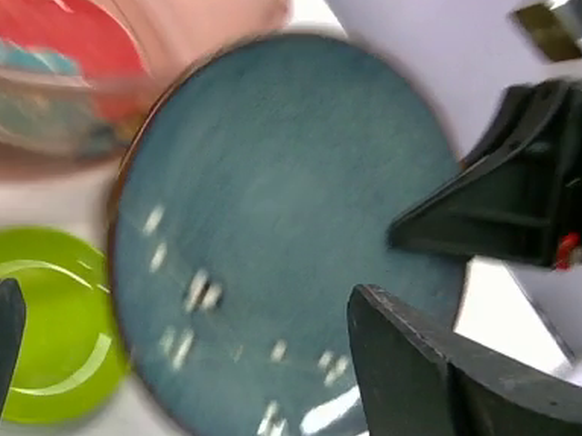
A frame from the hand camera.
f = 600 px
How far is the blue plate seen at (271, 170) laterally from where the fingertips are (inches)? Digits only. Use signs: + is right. +1.5
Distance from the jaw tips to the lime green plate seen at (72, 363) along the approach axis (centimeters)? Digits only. 11.9
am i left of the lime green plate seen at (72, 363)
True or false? False.
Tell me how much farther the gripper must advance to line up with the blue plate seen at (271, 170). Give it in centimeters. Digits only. 12.6
